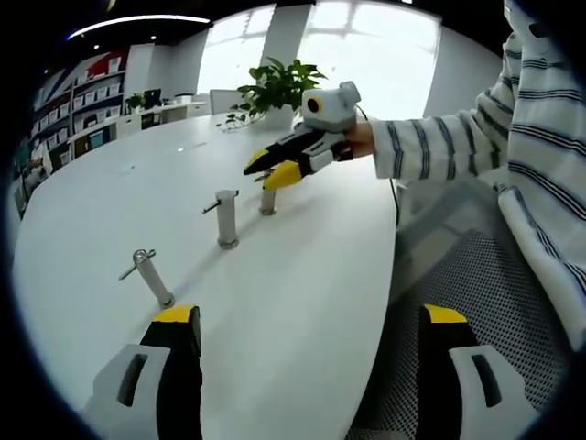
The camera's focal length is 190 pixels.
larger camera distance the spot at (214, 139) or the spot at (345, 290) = The spot at (214, 139)
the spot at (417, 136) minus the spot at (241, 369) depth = 0.140 meters
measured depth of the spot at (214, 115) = 1.015 meters
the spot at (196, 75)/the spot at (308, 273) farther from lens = The spot at (196, 75)
